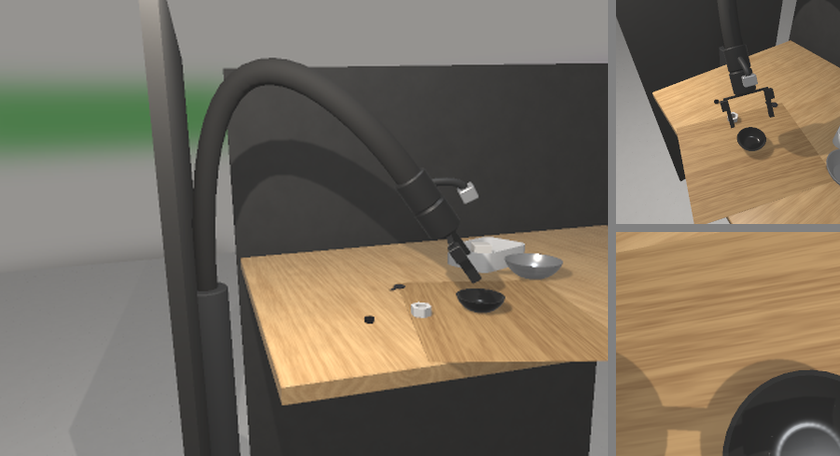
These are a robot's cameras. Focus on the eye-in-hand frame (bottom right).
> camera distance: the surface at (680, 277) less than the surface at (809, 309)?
no
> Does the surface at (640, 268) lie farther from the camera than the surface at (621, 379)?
yes
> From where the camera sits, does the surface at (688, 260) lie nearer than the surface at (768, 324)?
no
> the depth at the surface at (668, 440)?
about 8.5 inches
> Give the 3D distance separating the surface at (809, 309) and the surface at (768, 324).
about 1.1 inches
